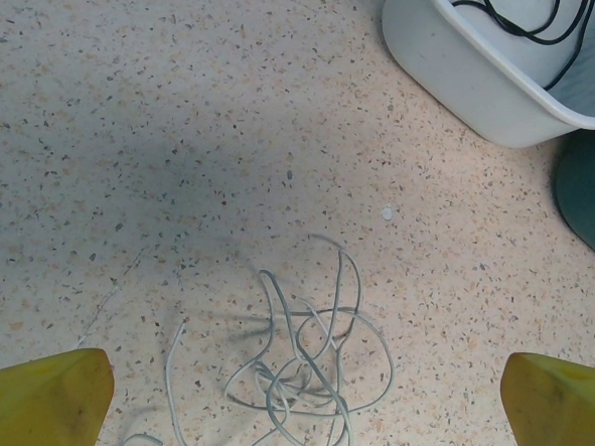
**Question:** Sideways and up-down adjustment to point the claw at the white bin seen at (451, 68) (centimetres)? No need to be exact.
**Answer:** right: 8 centimeters; up: 5 centimeters

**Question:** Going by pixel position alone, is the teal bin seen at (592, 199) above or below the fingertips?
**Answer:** above

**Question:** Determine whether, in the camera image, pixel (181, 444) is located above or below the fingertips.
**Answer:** below

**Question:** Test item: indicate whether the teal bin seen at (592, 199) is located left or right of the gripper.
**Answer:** right

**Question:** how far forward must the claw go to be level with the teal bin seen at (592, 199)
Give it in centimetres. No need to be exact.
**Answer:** 16 centimeters

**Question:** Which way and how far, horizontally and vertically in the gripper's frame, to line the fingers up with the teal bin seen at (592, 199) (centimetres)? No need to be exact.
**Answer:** right: 18 centimeters; down: 2 centimeters

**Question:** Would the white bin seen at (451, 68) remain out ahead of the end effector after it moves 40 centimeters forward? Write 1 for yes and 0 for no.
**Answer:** 0

